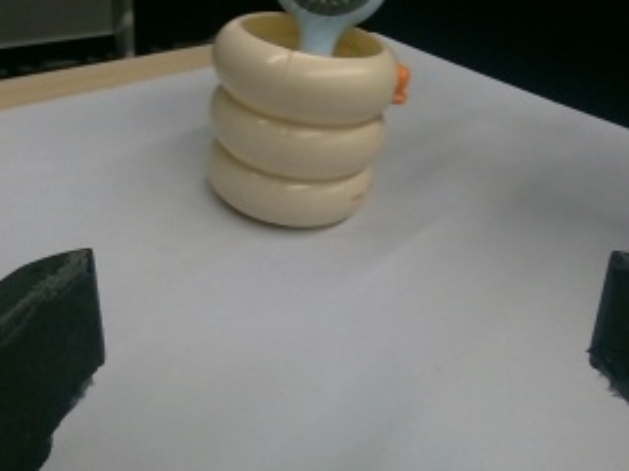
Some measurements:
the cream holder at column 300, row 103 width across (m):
0.094
